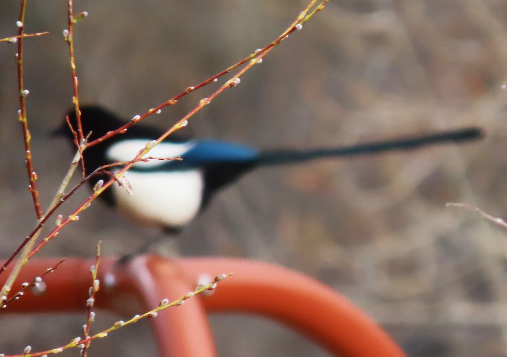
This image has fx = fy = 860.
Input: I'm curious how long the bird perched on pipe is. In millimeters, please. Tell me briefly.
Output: Around 460 mm long.
